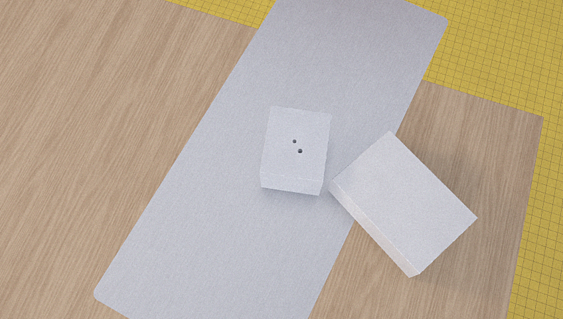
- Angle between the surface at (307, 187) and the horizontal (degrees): 90
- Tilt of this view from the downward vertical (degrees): 19
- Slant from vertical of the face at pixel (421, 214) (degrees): 90
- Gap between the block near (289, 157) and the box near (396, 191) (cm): 1.0
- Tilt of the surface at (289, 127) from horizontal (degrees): 0
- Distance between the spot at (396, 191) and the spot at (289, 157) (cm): 13.5
